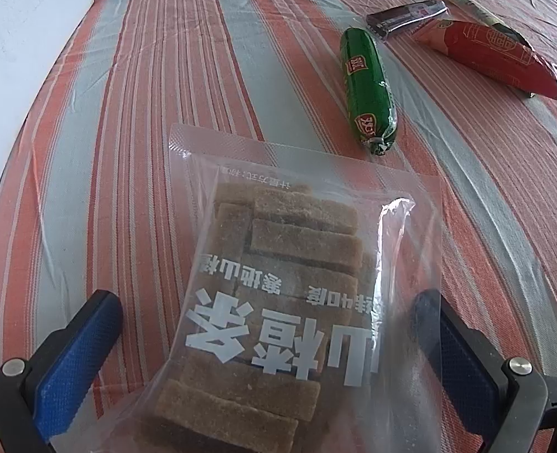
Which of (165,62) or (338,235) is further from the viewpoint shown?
(165,62)

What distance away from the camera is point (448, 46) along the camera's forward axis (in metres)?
0.20

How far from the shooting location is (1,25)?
122mm

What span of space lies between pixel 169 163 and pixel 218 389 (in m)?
0.10

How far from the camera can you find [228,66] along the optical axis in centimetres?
18.9

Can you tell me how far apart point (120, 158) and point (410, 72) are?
181 millimetres

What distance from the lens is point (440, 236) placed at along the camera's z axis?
0.13 meters

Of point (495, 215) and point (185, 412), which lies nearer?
point (185, 412)

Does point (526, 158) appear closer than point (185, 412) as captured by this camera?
No

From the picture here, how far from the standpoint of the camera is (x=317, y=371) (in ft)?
0.28

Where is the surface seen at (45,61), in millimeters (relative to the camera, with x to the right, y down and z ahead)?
(-171, -117, 185)

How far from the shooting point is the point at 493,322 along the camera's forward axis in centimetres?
11.2

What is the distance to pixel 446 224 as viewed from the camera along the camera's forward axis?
0.14 metres

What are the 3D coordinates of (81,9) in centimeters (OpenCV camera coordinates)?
(-18.6, -20.2, 23.3)

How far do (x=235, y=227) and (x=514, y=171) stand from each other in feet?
0.51

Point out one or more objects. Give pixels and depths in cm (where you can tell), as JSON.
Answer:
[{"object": "clear snack bag", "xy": [287, 313]}, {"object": "striped tablecloth", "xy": [160, 47], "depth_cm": 20.3}]

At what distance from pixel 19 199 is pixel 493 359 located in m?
0.20

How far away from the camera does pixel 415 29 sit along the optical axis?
8.55 inches
